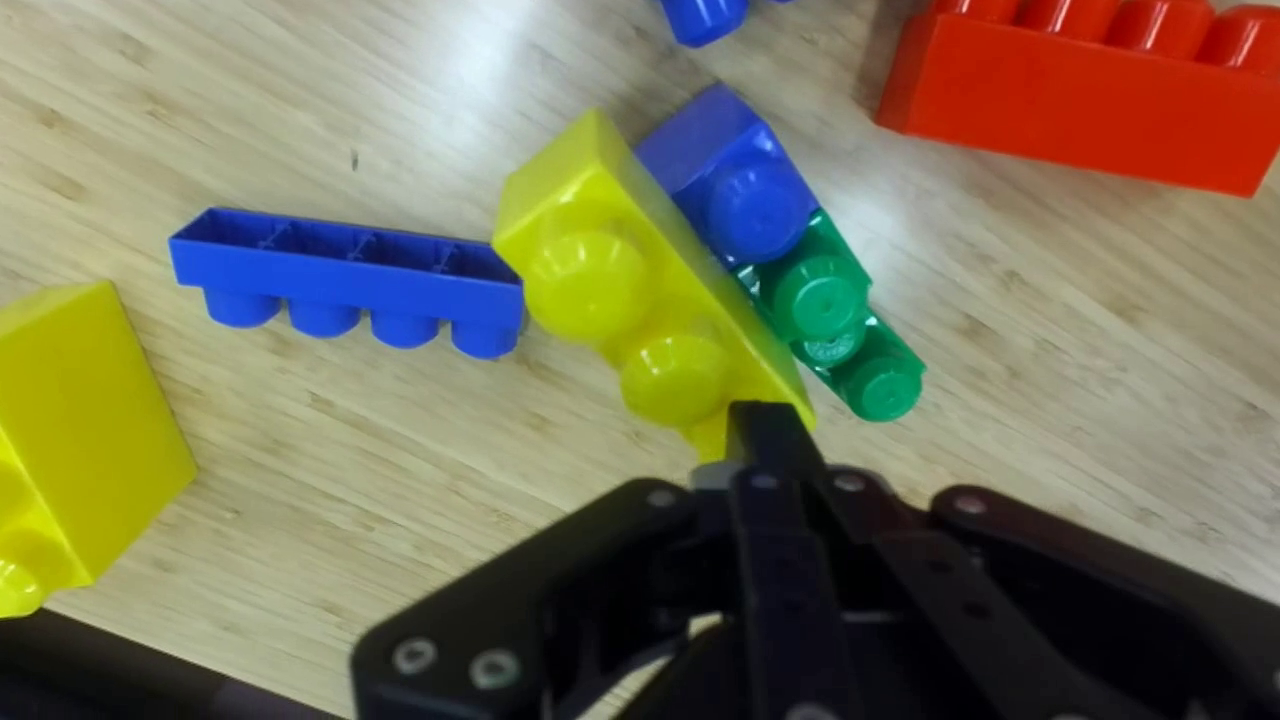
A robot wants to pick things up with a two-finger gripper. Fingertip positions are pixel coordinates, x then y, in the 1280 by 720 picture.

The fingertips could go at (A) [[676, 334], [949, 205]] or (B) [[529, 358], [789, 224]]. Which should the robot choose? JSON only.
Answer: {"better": "B", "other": "finger_hits_object"}

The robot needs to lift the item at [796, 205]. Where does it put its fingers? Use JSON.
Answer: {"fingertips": [[609, 96], [769, 394]]}

